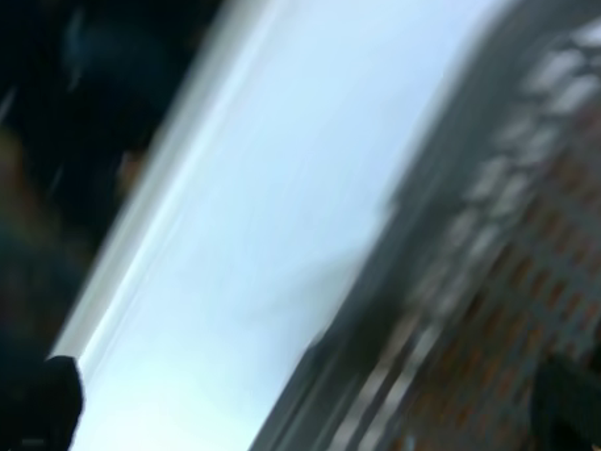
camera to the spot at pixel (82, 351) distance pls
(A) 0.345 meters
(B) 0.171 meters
(A)
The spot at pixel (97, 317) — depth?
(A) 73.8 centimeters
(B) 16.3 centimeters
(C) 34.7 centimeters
(C)
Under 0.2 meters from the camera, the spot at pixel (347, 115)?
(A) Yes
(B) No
(B)
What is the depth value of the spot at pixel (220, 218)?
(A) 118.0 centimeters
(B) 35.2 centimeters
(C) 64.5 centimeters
(B)
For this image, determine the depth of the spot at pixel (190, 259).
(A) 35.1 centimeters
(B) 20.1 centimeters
(A)
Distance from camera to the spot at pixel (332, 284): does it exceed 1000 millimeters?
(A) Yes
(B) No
(B)
